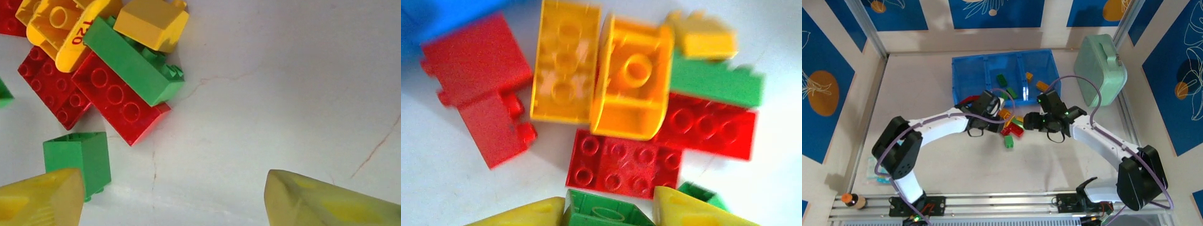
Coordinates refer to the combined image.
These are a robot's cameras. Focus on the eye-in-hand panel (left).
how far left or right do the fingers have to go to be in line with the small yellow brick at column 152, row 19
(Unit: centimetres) For the small yellow brick at column 152, row 19: 1.3 centimetres to the left.
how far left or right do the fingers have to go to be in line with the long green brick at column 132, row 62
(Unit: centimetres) For the long green brick at column 132, row 62: 2.5 centimetres to the left.
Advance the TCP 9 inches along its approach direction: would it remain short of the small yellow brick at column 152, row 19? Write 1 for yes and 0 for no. 0
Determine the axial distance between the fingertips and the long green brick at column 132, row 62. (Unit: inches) Around 3.4 inches forward.
